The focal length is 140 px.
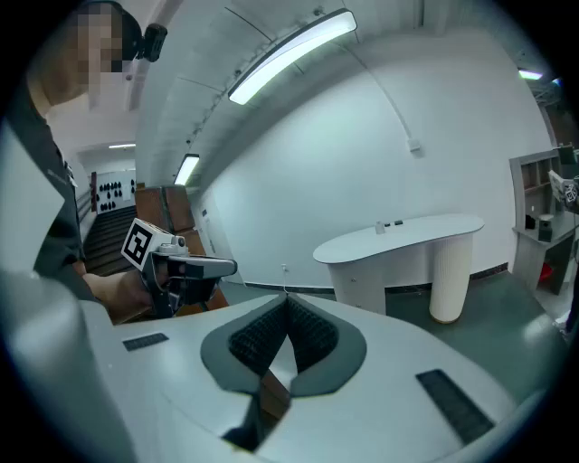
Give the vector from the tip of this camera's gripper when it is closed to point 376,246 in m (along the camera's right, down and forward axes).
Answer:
(0.531, 0.051, 0.635)

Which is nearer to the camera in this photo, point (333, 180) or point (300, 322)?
point (300, 322)

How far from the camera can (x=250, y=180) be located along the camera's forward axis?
1.834 meters

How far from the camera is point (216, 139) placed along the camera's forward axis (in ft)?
5.867

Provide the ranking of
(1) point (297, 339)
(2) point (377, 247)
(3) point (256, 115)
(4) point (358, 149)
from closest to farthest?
1. (1) point (297, 339)
2. (2) point (377, 247)
3. (4) point (358, 149)
4. (3) point (256, 115)

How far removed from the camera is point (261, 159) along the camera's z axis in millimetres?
1633

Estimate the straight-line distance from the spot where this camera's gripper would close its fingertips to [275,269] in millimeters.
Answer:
2032

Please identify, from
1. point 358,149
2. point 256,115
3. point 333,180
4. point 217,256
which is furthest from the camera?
point 217,256

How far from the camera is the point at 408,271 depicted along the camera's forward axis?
1.027m

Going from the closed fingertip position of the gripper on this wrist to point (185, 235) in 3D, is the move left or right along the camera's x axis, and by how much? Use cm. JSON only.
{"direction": "left", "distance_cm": 29.5}

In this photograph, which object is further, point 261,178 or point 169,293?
point 261,178

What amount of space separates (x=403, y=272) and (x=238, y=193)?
2355mm

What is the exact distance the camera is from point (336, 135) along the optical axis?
109.7 cm

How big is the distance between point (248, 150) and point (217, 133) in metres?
0.609

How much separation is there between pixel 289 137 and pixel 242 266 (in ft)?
7.684

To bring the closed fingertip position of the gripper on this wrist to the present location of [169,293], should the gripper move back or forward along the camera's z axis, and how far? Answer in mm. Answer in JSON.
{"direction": "forward", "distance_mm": 60}

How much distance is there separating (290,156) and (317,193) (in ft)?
1.686

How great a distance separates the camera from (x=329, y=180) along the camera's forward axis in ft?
4.147

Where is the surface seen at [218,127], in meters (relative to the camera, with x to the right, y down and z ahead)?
(-1.010, -1.446, 1.534)

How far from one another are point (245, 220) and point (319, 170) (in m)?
1.374

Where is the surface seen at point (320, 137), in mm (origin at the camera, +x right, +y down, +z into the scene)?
(302, -900, 1182)

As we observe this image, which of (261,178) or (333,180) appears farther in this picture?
(261,178)

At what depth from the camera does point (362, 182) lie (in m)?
1.108

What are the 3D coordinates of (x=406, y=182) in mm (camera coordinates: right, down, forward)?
(970, -392, 900)

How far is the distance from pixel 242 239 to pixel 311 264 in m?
1.316

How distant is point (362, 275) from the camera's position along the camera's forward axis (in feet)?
2.509

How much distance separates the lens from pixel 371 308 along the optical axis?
32.36 inches
